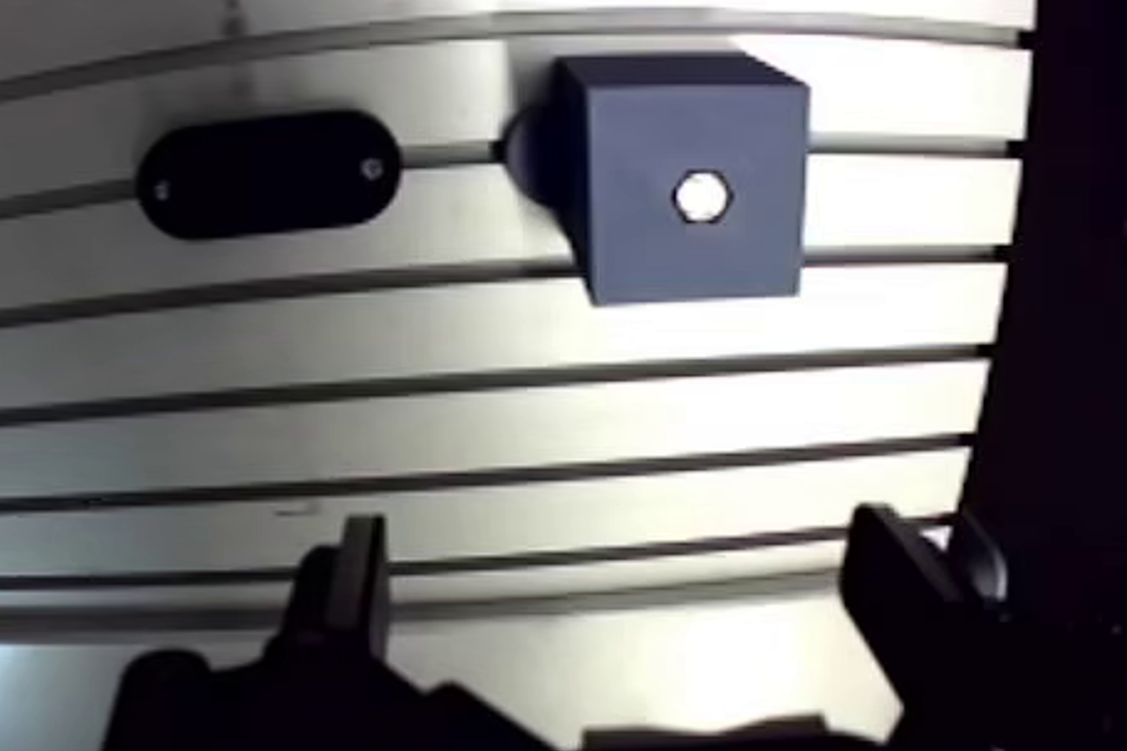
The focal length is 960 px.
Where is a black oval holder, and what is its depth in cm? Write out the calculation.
Pixel: (268, 174)
Edge pixels: (262, 114), (274, 235)
Size in the image = √((274 − 262)² + (235 − 114)²) = 122 px
Real size ≈ 4.7 cm
Distance from the camera = focal length × real size / size in the image = 960 × 4.7 / 122 = 37.0 cm
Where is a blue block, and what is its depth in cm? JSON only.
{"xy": [679, 179], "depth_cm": 29.2}
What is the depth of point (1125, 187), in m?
1.322
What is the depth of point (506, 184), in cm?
36.4
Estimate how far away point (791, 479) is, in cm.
43.8
